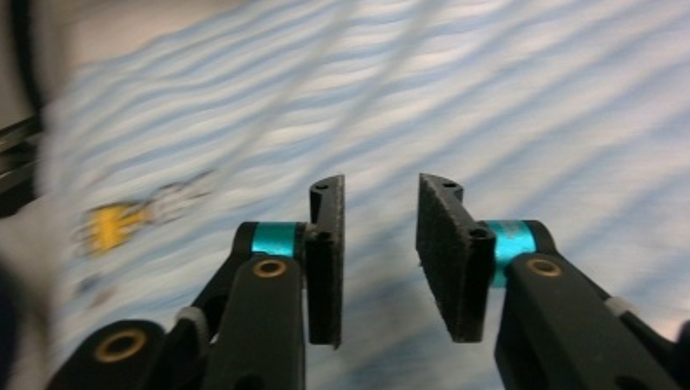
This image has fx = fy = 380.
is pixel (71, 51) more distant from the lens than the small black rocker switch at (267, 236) There isn't a small black rocker switch in this view.
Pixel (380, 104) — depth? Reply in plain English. About 16.7 cm.
